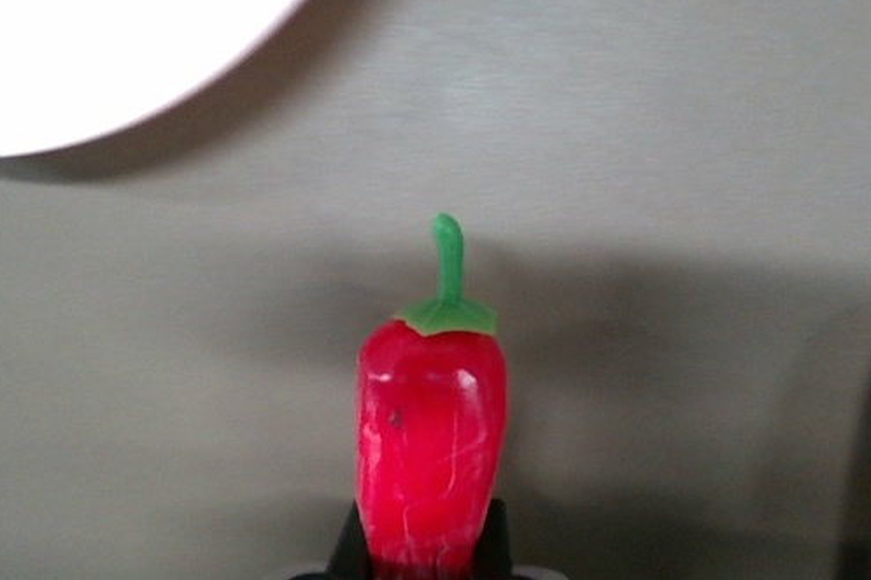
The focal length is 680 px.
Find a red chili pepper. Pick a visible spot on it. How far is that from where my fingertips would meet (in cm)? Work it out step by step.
Where the fingertips would meet: at (427, 539), depth ~ 16.4 cm
Red chili pepper: at (431, 384), depth ~ 11.6 cm
Ahead = object depth - fingertip depth = 11.6 - 16.4 = -4.8 cm
Right of the fingertips ~ 0.4 cm
Down from the fingertips ~ -4.5 cm
Distance = sqrt(ahead**2 + right**2 + down**2) = sqrt((-4.8)**2 + 0.4**2 + (-4.5)**2) = 6.6 cm
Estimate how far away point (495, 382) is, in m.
0.12
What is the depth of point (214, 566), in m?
0.18
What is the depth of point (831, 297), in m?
0.16
